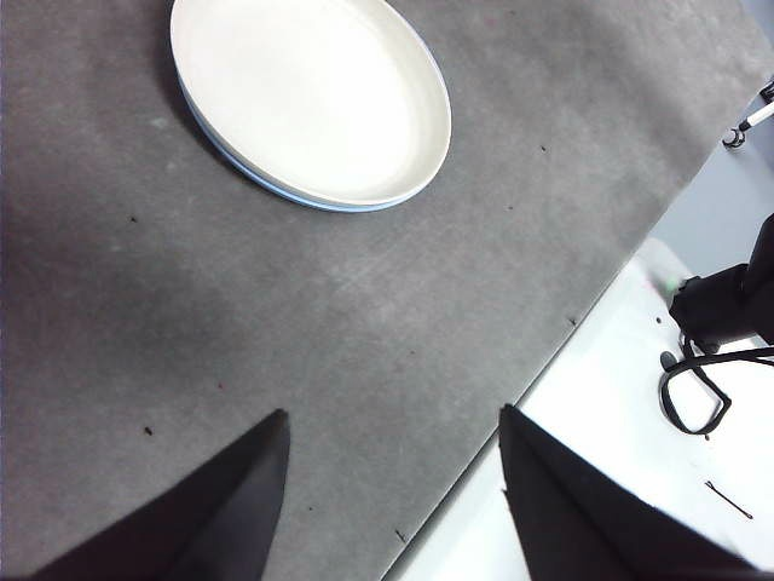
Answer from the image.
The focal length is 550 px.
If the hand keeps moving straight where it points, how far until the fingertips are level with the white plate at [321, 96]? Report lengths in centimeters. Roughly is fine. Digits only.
33
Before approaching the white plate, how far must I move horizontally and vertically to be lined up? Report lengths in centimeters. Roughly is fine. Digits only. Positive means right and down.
(-6, -6)
